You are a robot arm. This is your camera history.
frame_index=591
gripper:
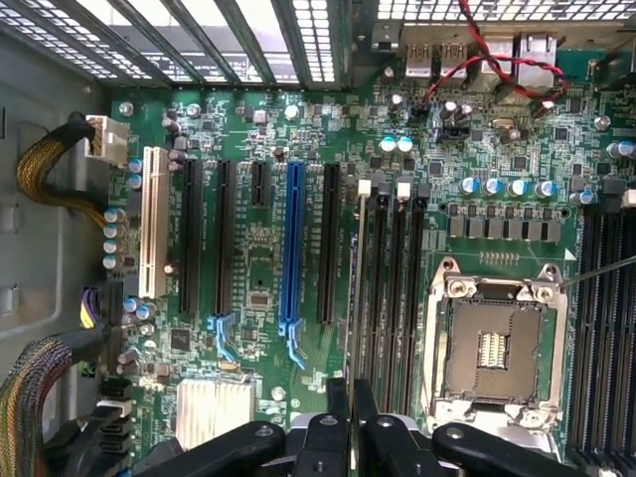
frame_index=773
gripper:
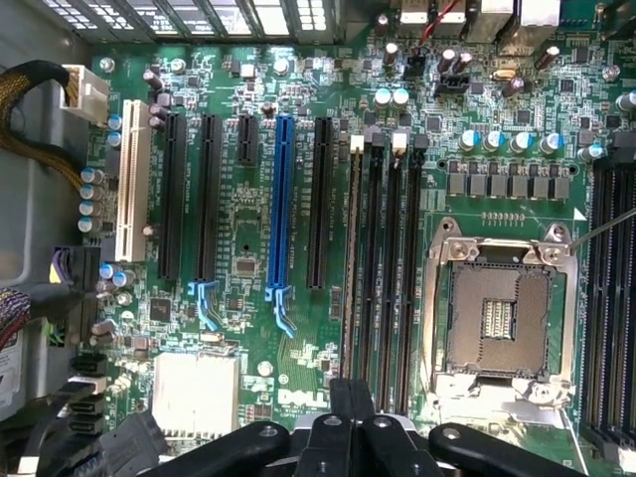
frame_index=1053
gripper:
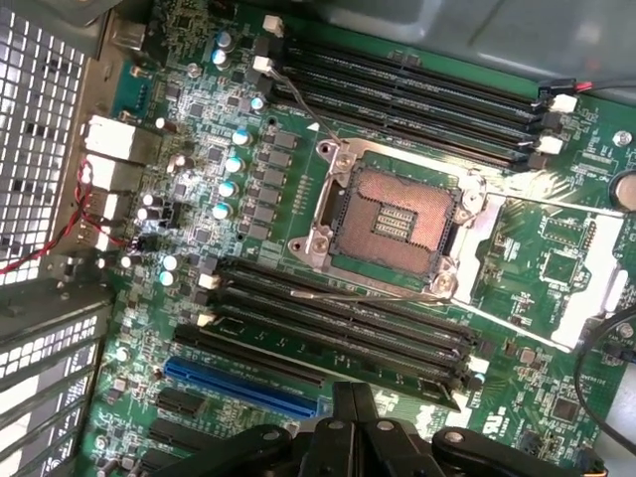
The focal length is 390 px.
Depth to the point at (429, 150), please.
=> 21.1 centimetres.
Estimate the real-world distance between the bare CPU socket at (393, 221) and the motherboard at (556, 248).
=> 8.9 centimetres.
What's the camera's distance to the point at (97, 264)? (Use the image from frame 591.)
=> 23.7 centimetres.
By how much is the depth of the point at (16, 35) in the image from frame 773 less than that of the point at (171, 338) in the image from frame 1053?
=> 4.8 centimetres.
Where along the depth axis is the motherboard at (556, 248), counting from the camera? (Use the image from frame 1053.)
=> 20.9 centimetres.
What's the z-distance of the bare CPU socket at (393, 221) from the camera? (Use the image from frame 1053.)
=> 21.5 centimetres.
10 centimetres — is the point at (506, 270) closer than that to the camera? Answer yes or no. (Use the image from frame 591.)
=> No.
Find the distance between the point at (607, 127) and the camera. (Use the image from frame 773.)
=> 20.0 centimetres.
